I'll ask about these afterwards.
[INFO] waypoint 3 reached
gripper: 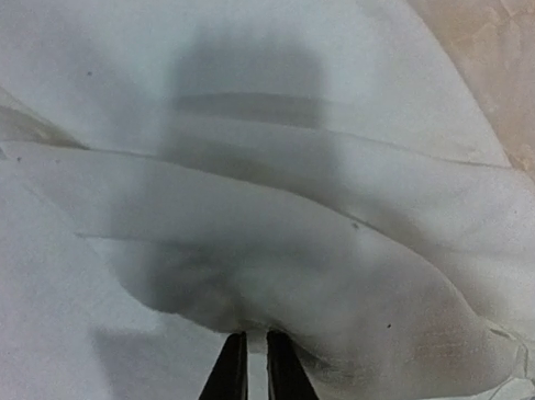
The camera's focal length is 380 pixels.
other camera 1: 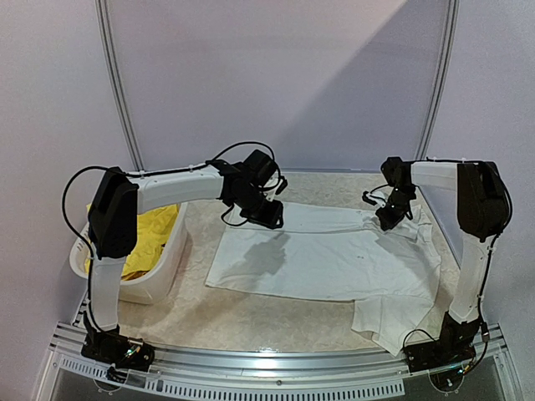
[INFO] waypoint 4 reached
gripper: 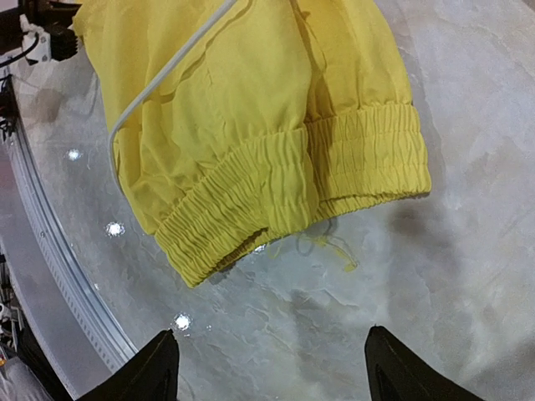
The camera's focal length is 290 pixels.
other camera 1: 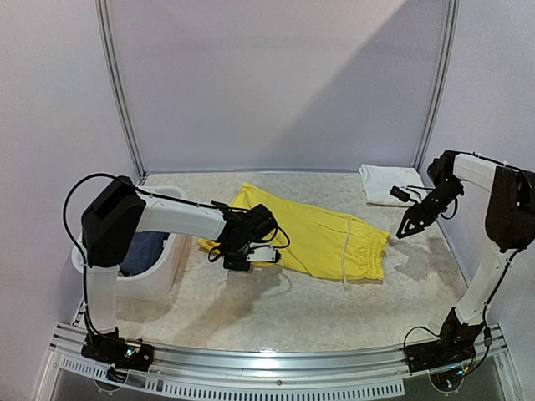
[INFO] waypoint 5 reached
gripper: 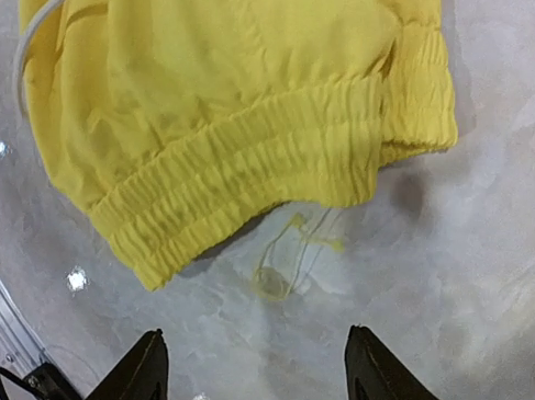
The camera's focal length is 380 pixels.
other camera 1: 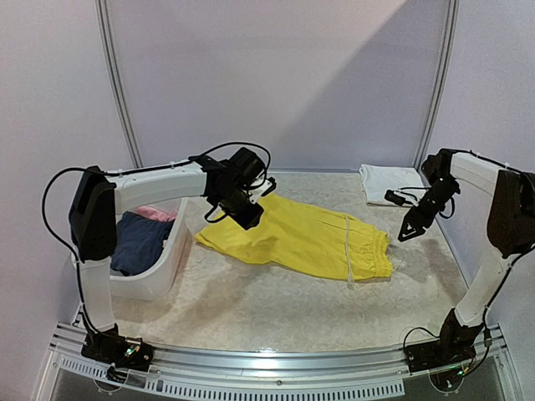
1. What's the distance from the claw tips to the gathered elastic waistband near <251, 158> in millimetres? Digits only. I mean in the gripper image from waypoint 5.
77
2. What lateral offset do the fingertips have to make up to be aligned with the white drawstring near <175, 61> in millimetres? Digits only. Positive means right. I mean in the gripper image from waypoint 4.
-59
